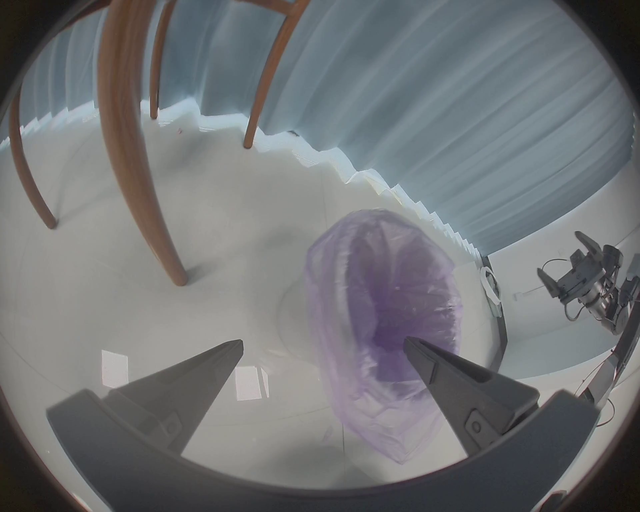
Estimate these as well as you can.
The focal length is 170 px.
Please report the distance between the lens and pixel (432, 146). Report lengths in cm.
About 52.8 cm.

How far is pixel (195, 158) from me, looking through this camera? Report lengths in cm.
Approximately 35.9 cm.

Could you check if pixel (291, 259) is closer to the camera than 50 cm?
yes

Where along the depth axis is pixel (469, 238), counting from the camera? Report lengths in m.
Roughly 1.174 m.

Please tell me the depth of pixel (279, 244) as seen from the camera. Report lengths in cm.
Around 39.6 cm.

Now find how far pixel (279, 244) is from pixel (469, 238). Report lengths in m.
Straight line: 1.570 m.

